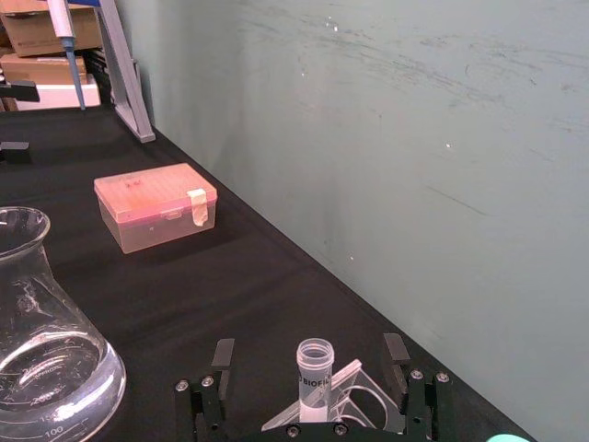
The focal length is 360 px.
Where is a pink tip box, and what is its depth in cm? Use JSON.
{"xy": [157, 207], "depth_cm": 38.4}
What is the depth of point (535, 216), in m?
0.547
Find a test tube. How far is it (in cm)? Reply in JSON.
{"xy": [315, 369], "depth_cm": 17.2}
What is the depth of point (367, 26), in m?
0.673
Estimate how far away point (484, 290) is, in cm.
64.4
